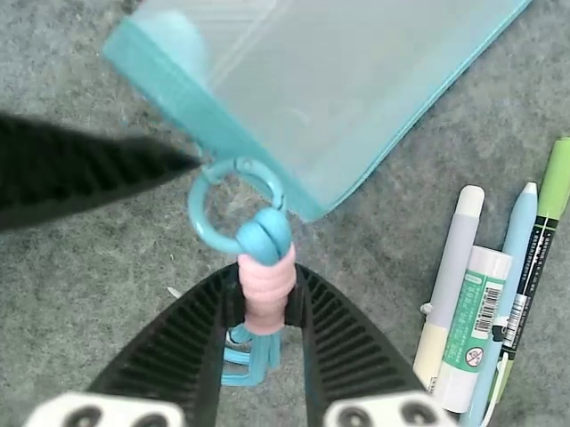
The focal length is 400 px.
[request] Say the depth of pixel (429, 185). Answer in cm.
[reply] 20.3 cm
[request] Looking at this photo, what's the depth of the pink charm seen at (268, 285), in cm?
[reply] 11.8 cm
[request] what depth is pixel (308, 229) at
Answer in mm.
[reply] 198 mm
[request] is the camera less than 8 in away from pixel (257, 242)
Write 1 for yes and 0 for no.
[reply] 1
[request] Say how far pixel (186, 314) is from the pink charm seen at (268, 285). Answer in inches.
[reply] 1.0 in
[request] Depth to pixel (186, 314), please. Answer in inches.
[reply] 4.1 in
